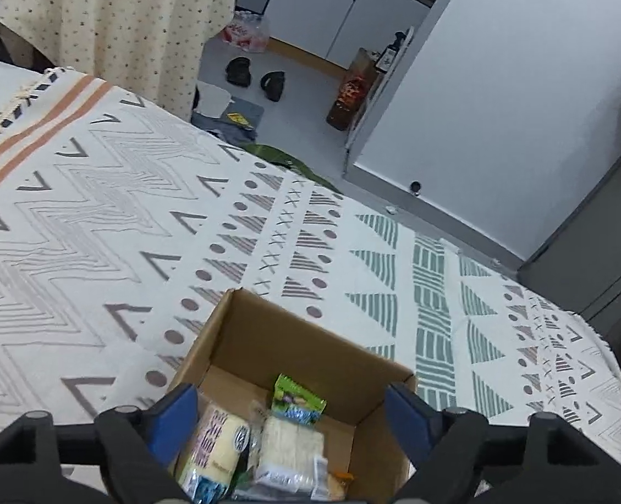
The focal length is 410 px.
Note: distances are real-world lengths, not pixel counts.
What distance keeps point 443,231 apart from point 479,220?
17.4 centimetres

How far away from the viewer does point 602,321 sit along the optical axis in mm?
1121

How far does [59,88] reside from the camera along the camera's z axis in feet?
1.632

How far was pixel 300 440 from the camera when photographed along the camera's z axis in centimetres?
25.7

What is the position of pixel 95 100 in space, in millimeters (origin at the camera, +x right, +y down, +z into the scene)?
(-324, -241, 538)

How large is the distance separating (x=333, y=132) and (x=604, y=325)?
1.396 metres

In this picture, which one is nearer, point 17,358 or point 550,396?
point 17,358

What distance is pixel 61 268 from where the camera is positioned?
1.108 ft

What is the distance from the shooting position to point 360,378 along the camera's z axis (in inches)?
11.81

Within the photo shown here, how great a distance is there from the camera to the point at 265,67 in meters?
2.128

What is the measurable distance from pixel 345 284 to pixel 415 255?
158 millimetres

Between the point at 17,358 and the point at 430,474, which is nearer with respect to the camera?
the point at 430,474

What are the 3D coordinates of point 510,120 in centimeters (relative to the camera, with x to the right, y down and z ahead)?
(73.4, -49.9, 132.8)

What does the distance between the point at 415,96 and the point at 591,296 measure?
0.956 meters

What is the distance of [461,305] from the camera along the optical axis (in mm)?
551

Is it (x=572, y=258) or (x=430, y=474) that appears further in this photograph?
(x=572, y=258)

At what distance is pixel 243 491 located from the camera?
0.212 m

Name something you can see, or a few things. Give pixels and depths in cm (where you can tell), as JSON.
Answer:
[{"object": "floor", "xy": [297, 85], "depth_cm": 210.5}, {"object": "clear-wrapped pale cracker pack", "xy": [290, 448]}, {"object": "small green packet", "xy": [298, 401], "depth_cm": 31.3}, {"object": "patterned cloth", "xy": [77, 266], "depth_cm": 34.7}, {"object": "open cardboard box", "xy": [297, 332], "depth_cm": 28.9}, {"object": "yellow-white packet", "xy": [213, 448], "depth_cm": 24.4}]
